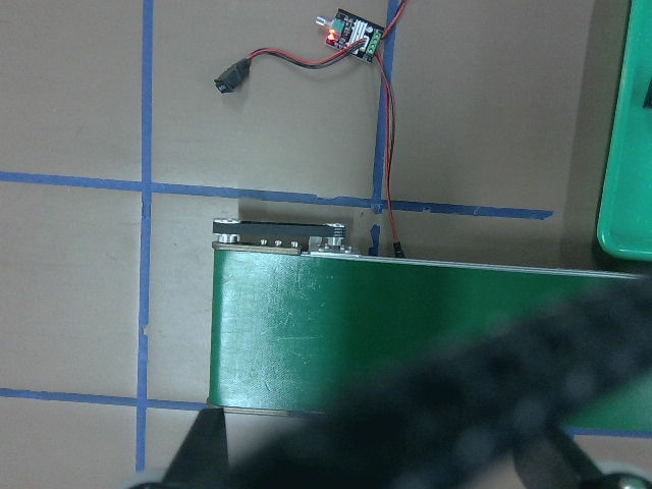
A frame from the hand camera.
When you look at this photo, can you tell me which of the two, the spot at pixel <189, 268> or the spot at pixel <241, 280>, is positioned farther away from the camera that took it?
I think the spot at pixel <189, 268>.
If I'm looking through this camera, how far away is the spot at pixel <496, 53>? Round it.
Looks like 47 cm.
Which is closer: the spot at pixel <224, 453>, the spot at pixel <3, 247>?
Pretty sure it's the spot at pixel <224, 453>.
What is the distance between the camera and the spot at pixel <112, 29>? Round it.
Maybe 47 cm.
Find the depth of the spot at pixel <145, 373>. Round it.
Its depth is about 52 cm.
